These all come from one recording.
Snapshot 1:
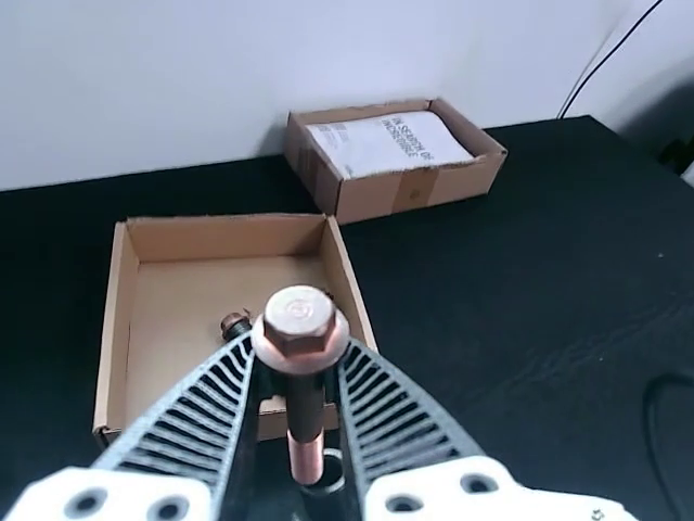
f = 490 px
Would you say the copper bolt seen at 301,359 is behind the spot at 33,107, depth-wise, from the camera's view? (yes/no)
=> No
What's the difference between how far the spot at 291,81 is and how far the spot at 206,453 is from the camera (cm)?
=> 37.1
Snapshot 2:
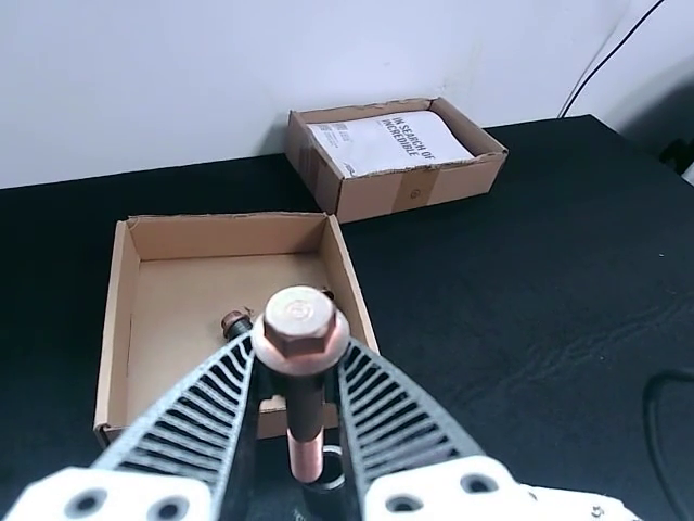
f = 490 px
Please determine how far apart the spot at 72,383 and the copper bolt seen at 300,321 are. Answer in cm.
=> 23.5
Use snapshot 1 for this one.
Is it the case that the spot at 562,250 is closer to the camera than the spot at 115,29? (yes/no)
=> No
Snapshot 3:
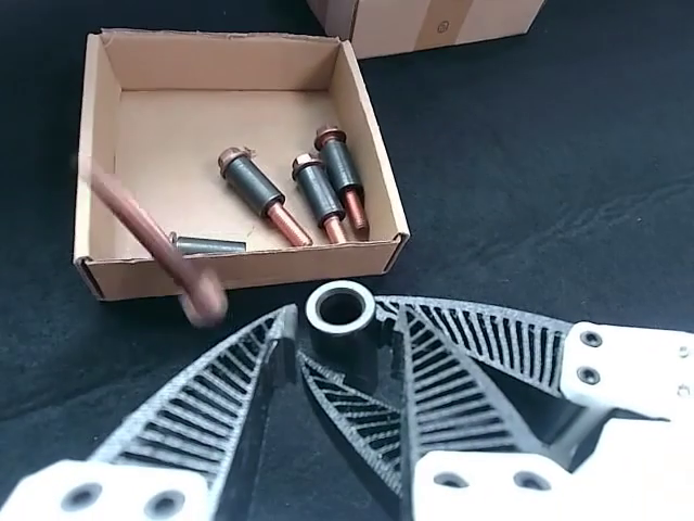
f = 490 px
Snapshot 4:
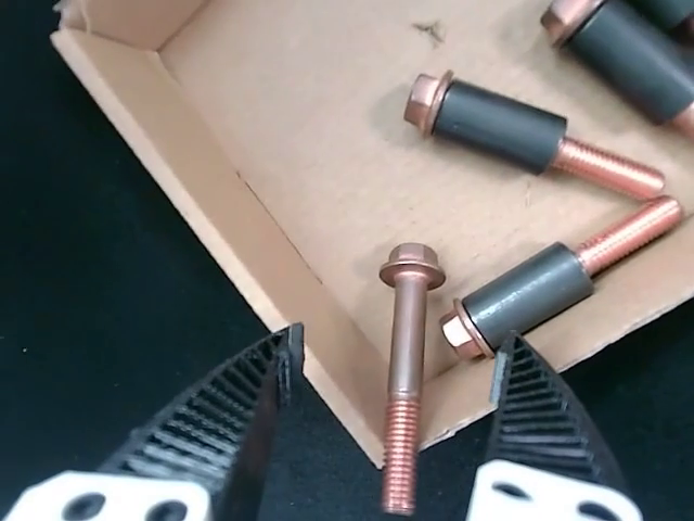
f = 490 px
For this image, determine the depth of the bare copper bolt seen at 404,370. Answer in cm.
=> 14.7
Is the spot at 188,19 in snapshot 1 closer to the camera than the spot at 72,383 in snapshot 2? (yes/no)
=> No
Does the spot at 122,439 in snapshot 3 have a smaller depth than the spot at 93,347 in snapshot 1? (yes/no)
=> Yes
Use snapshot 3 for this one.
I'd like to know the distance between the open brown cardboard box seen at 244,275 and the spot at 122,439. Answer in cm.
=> 14.4
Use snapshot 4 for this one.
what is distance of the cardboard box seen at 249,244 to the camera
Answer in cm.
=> 16.6
